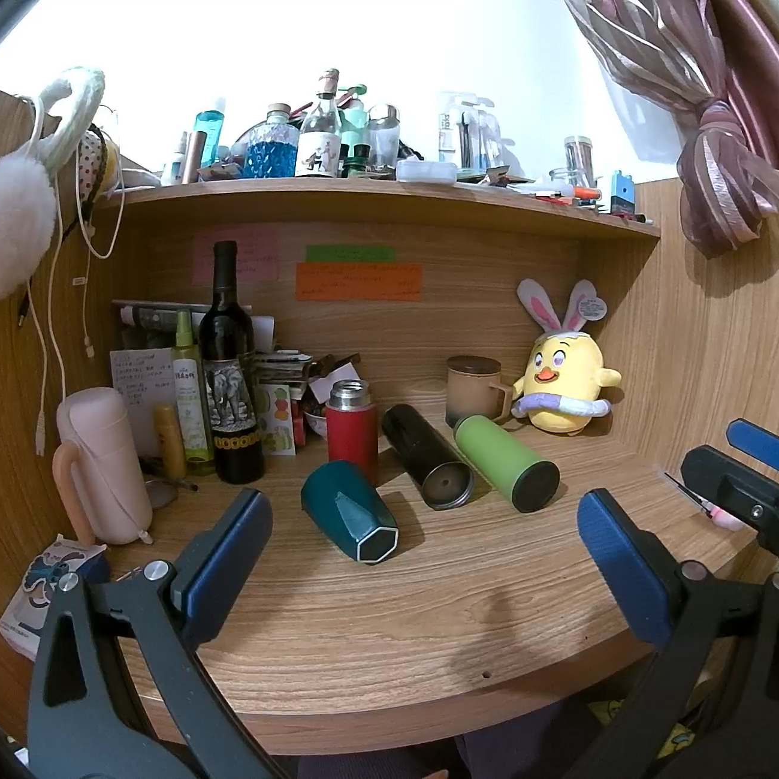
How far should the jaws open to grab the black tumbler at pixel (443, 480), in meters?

Approximately 0.058 meters.

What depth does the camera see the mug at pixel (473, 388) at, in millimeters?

582 millimeters or so.

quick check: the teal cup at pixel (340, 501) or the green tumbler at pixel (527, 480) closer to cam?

Should be the teal cup.

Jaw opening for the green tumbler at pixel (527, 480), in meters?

Something like 0.059 meters.

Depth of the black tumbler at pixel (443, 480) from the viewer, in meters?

It's roughly 0.399 meters from the lens.

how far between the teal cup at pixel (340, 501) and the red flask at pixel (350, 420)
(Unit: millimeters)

Somewhere around 110 millimeters.

